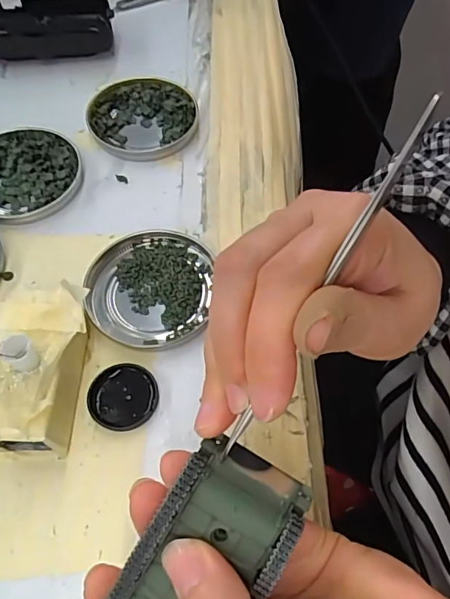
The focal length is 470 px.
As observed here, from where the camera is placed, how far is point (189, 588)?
0.141 metres

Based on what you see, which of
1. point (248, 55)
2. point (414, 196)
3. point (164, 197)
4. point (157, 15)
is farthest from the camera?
point (157, 15)

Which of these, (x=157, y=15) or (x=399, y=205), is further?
(x=157, y=15)

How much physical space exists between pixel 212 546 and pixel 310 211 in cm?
11.6

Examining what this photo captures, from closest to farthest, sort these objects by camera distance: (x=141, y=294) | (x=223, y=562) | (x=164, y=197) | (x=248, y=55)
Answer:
(x=223, y=562) < (x=141, y=294) < (x=164, y=197) < (x=248, y=55)

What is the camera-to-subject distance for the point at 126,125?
14.41 inches

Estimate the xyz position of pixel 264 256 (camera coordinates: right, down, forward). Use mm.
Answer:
(13, -13, 147)

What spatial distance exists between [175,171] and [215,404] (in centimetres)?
22.1

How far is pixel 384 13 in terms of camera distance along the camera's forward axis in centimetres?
79.6

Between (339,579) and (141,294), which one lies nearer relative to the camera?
(339,579)

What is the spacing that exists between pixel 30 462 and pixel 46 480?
0.041ft

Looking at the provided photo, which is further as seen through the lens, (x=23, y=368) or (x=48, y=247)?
(x=48, y=247)

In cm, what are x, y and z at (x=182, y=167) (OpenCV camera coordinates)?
(-2.8, -9.3, 34.3)

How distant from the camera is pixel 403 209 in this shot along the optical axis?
0.230m

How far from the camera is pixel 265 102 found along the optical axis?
363 millimetres

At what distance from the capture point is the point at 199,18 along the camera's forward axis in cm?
43.8

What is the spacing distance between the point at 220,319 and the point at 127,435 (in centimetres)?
12.9

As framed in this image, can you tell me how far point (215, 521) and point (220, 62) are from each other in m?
0.350

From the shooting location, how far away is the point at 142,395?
0.258 m

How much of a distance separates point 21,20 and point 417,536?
1.629ft

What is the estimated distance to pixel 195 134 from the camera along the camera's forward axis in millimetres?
353

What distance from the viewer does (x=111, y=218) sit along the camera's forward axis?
1.054 ft

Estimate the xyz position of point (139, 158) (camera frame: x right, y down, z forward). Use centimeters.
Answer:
(-5.9, -10.0, 34.7)
